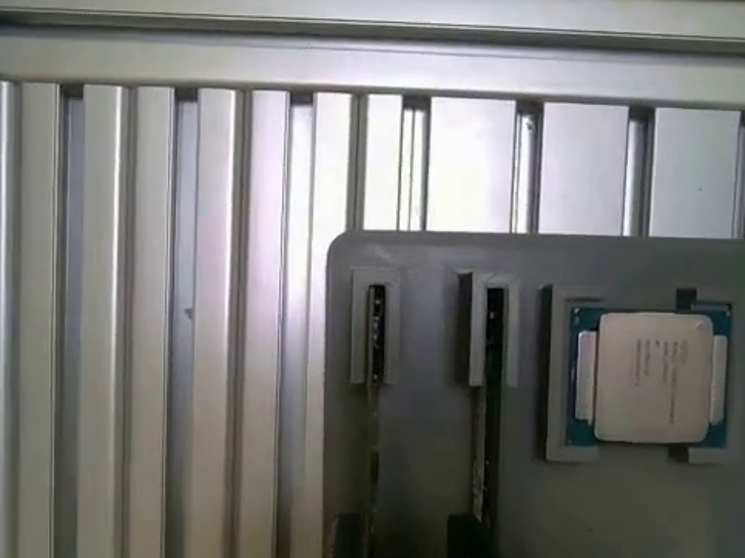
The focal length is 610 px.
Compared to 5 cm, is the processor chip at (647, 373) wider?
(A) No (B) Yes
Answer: A
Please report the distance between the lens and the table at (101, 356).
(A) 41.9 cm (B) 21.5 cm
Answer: B
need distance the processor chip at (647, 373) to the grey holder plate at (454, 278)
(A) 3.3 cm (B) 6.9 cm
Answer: B
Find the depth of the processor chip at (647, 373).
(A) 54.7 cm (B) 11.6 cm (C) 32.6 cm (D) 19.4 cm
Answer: D
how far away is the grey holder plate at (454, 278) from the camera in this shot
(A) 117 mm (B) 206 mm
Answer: B
